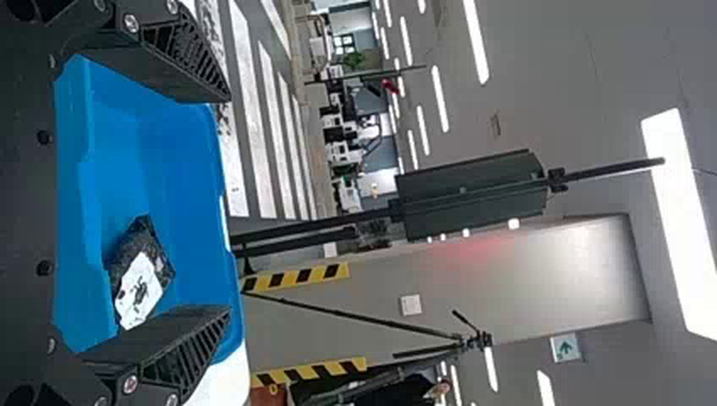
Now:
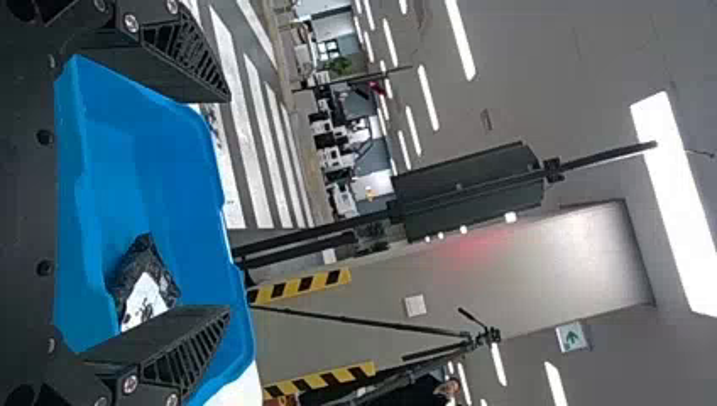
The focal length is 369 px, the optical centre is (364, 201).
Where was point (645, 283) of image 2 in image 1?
[642, 299]
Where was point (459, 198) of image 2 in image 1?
[461, 202]
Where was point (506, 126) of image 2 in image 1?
[514, 132]
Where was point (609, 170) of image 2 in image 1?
[615, 183]
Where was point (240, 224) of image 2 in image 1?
[244, 212]
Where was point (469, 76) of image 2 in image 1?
[482, 80]
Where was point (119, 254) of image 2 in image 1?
[118, 234]
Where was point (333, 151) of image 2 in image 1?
[342, 146]
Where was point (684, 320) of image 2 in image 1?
[679, 339]
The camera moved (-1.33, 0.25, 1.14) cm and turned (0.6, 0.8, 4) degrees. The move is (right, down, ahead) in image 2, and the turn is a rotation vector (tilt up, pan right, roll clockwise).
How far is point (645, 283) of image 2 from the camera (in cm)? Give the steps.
Match in image 1: (642, 299)
Lens distortion: small
With the camera's turn undone = (642, 299) rotated by (-0.6, -0.8, -4) degrees = (641, 283)
Shift in x = 641 - 645 = -4 px, too small to triangulate
Depth by eye ≈ 240.2 cm
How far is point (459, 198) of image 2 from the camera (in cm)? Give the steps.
Match in image 1: (461, 202)
Lens distortion: small
With the camera's turn undone = (461, 202) rotated by (-0.6, -0.8, -4) degrees = (455, 199)
Shift in x = 455 - 459 = -4 px, too small to triangulate
Depth by eye ≈ 174.1 cm
